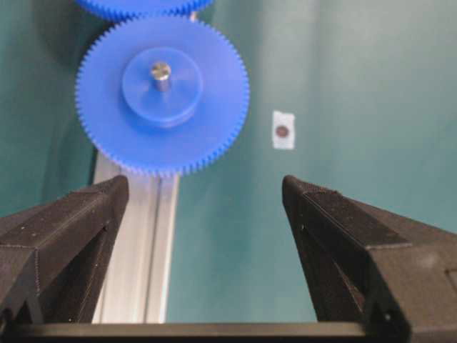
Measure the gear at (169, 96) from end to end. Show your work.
True size ≈ 12.1 cm
Edges: (76, 96), (248, 96)
Apparent size = 248 - 76 = 172 px
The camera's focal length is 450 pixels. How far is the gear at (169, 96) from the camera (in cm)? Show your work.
Depth = focal length · true size / apparent size = 450 · 12.1 / 172 = 31.7 cm
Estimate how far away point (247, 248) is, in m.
0.34
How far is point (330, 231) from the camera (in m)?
0.12
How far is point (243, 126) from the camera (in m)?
0.37
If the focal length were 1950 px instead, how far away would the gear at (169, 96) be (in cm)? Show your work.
Depth = focal length · true size / apparent size = 1950 · 12.1 / 172 = 137.2 cm
